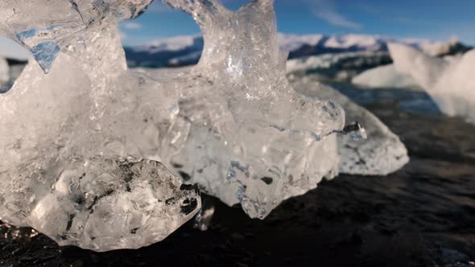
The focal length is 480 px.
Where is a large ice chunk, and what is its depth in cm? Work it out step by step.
Location: (360, 150)
Edges: (304, 77), (394, 170)
Apparent size = √((394 − 304)² + (170 − 77)²) = 129 px
Actual size ≈ 28.0 cm
Distance = focal length × actual size ÷ apparent size = 480 × 28.0 ÷ 129 = 104.2 cm
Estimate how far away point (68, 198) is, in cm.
61.1
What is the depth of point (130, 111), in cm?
76.3
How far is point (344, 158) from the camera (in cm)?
100.2
